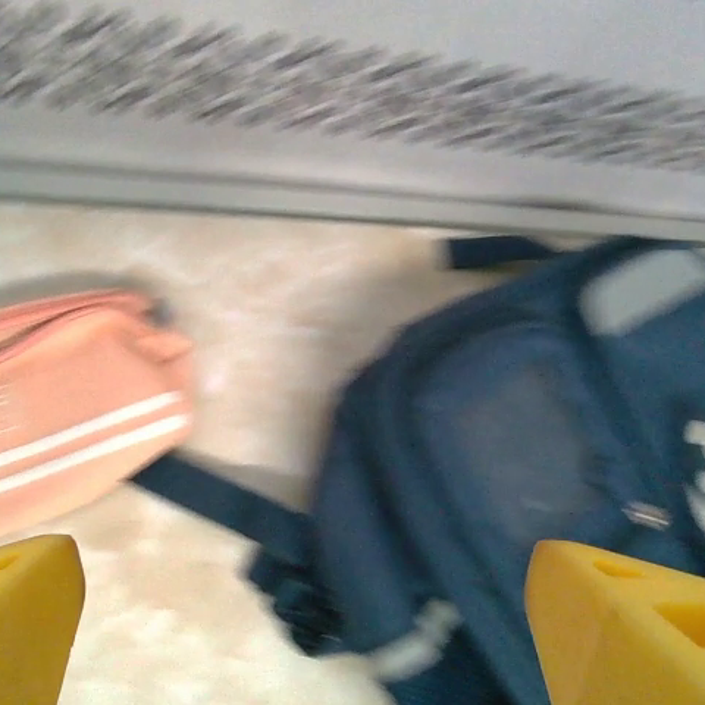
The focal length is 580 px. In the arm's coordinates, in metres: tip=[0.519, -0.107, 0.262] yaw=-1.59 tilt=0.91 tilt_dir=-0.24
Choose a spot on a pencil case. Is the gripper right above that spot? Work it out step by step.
Pencil case: at (0, 426)
Where the gripper would land: (183, 600)
Offset right in the image ≈ -0.103 m
Offset up in the image ≈ 0.082 m
Image right, in the arm's axes = (cos(yaw), sin(yaw)) = (cos(-1.59), sin(-1.59)) = (-0.019, -1.000)
Image up, in the arm's axes = (-sin(yaw), cos(yaw)) = (1.000, -0.019)
Move = offset right * image right + offset up * image up = -0.103 * (-0.019, -1.000) + 0.082 * (1.000, -0.019) = (0.084, 0.101) m
Target = tip + move = (0.519, -0.107) + (0.084, 0.101) = (0.603, -0.006) m
Distance to move = sqrt(0.084^2 + 0.101^2) = 0.131 m
Lined up (within 0.02 m)? 0.131 >= 0.02, so no
